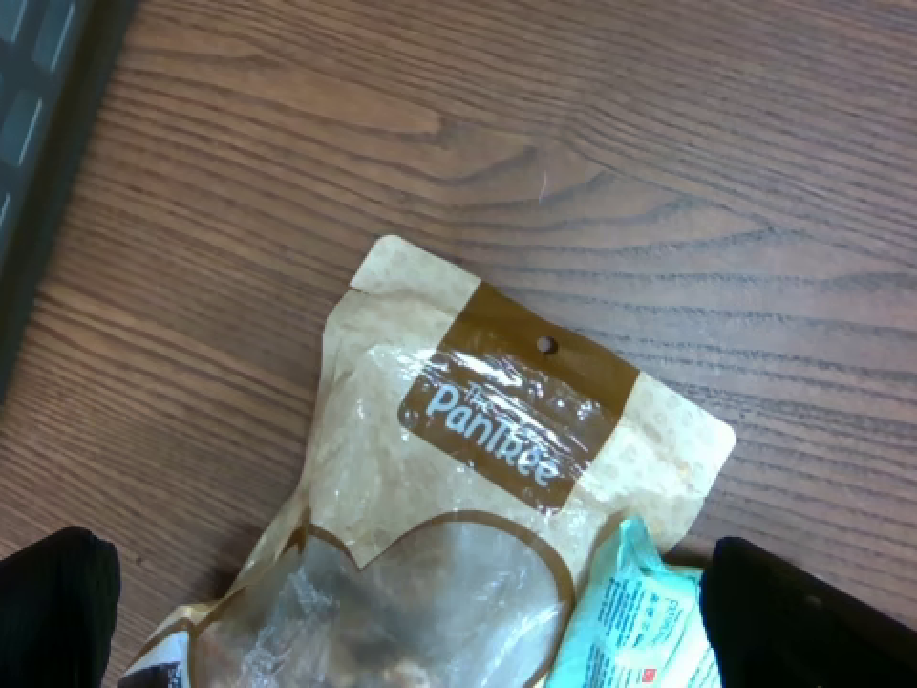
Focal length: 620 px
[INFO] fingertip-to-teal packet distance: 0.150 m
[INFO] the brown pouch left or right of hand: right
